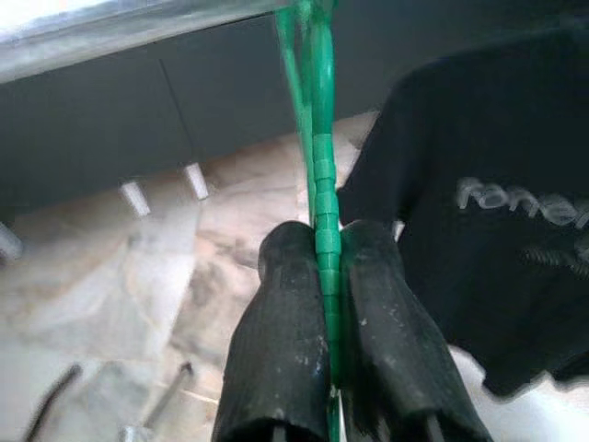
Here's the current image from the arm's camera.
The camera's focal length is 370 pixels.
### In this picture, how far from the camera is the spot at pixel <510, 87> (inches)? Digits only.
9.7

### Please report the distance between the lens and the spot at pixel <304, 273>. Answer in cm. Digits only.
7.3

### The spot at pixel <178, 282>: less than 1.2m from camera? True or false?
True

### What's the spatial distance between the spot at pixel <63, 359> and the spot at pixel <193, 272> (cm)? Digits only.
34.0

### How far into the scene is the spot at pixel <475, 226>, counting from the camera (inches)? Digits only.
14.5

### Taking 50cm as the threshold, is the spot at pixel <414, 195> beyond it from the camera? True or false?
False

